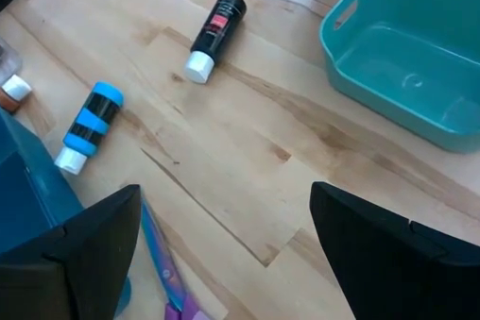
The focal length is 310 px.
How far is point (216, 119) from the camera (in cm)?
30.8
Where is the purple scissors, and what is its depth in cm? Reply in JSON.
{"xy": [170, 277], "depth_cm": 25.2}
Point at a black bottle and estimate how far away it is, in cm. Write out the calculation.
Location: (229, 9)
Edges: (201, 30), (227, 44)
Span in the image = √((227 - 201)² + (44 - 30)²) = 30 px
Real span ≈ 3.0 cm
Depth = focal length × real span / span in the image = 310 × 3.0 / 30 = 31.0 cm
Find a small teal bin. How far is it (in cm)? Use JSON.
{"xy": [416, 50], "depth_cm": 27.3}
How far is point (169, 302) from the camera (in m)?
0.249
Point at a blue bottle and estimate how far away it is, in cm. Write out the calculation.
Location: (103, 104)
Edges: (65, 170), (112, 87)
Span in the image = √((112 - 65)² + (170 - 87)²) = 95 px
Real span ≈ 9.9 cm
Depth = focal length × real span / span in the image = 310 × 9.9 / 95 = 32.3 cm
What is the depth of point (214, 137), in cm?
30.1
